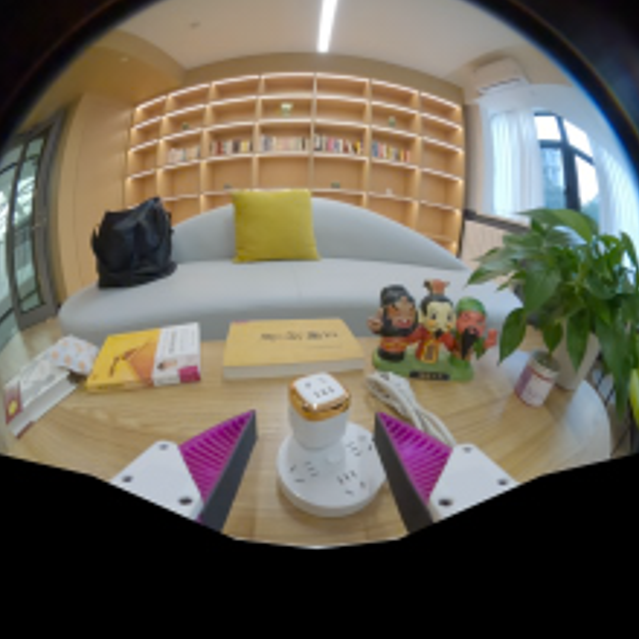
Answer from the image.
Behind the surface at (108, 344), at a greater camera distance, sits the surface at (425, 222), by 226 centimeters.
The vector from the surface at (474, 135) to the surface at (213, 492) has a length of 344 centimeters.
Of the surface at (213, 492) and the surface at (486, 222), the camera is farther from the surface at (486, 222).
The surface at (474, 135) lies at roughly 190 centimeters from the camera.
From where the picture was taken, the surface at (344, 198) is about 240 centimeters away.
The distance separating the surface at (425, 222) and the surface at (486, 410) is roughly 281 centimeters.
